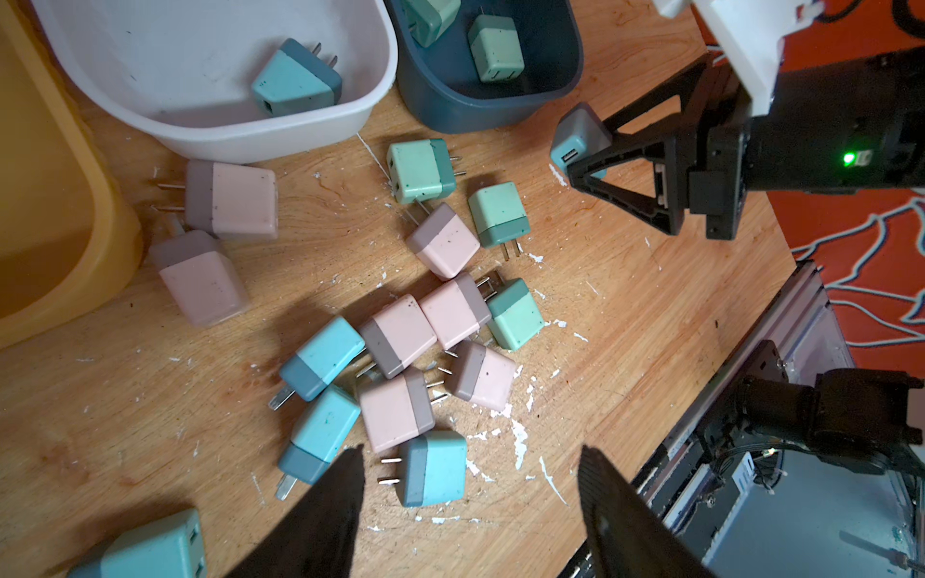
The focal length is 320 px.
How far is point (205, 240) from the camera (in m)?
0.18
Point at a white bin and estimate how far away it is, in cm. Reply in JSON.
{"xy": [165, 61], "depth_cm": 21.1}
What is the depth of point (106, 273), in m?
0.15
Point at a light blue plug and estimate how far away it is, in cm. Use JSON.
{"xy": [297, 85], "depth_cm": 21.7}
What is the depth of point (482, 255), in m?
0.29
